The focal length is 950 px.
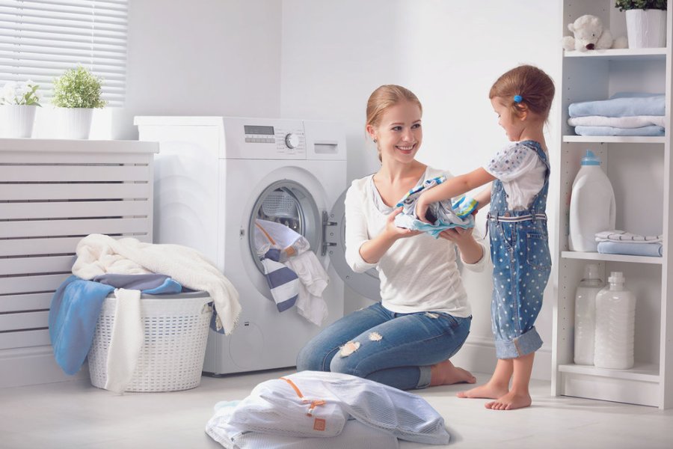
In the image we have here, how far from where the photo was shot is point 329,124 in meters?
3.79

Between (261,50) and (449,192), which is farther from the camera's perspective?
(261,50)

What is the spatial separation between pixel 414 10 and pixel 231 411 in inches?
78.9

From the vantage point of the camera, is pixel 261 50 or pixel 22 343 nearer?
pixel 22 343

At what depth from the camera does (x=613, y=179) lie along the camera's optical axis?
130 inches

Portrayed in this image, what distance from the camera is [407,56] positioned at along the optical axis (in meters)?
3.90

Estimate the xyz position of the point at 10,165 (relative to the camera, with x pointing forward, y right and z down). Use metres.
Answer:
(3.29, -1.13, -0.21)

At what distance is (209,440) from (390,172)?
1149mm

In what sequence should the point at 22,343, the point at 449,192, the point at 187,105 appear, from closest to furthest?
the point at 449,192 → the point at 22,343 → the point at 187,105

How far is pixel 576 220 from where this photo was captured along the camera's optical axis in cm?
309

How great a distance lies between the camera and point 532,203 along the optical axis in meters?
2.90

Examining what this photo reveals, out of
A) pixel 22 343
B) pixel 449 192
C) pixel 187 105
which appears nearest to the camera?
pixel 449 192

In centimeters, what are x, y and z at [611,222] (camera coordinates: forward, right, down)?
(312, 90, -1)

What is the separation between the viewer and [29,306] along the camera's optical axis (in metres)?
3.35

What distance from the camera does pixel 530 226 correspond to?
2.91m

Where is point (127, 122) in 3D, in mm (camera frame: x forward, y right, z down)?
(3914, -859, -419)

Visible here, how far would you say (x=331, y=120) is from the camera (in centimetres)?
419

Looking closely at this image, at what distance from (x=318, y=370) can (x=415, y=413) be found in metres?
0.69

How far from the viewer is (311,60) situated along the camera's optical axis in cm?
431

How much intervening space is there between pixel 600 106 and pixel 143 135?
70.4 inches

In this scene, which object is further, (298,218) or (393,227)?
(298,218)

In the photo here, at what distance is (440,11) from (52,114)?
156cm

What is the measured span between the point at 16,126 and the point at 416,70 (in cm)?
156
